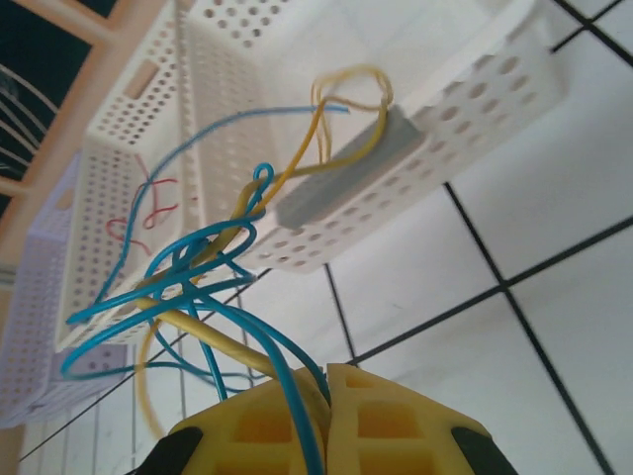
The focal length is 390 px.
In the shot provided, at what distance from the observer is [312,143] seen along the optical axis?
323mm

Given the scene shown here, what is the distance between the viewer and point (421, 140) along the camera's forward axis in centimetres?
17.7

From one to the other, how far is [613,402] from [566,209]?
8.5cm

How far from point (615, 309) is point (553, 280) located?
0.085 feet

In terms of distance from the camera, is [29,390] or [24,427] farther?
[24,427]

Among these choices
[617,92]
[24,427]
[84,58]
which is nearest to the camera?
[617,92]

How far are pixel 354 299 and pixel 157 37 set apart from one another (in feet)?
1.37

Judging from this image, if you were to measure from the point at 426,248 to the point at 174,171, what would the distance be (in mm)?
378

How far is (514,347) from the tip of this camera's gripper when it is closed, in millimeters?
130

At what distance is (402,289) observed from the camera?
233 mm

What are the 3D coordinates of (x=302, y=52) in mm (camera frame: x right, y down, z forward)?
(-13, -177, 365)

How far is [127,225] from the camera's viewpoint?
0.53 meters

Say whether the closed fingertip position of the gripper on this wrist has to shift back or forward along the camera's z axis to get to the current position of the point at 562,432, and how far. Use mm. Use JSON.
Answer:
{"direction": "forward", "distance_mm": 70}

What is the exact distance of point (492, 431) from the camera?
0.18 m

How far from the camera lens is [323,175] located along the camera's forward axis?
0.18 meters

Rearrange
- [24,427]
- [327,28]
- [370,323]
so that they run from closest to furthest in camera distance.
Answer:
[370,323] → [327,28] → [24,427]

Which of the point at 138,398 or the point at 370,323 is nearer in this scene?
the point at 370,323

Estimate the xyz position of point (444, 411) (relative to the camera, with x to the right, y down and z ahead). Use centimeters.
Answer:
(2.2, 3.0, 6.8)

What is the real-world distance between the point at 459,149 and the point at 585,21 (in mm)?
92

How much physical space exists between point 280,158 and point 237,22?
156mm

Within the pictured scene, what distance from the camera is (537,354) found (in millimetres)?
176

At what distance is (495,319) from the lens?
0.19 m

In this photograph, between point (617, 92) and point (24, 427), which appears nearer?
point (617, 92)

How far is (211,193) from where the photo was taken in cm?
26.6

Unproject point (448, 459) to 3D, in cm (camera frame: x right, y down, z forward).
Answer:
(1.9, 3.1, 5.5)

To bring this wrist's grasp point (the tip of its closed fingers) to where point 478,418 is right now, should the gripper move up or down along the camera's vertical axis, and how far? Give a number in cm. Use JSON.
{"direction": "down", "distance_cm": 5.0}

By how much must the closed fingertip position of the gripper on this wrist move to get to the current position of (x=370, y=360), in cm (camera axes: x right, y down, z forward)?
(3.1, 3.7, 14.2)
